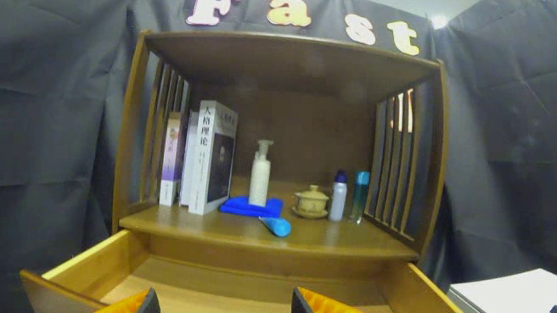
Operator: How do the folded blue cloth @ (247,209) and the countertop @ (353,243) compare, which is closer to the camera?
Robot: The countertop.
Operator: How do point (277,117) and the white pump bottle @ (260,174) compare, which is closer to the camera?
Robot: The white pump bottle @ (260,174).
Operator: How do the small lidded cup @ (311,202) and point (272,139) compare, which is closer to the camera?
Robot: The small lidded cup @ (311,202).
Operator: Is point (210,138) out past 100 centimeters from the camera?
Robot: No.
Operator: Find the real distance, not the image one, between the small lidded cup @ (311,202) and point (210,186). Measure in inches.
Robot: About 9.0 inches.
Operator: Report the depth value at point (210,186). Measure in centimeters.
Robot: About 55.5 centimeters.
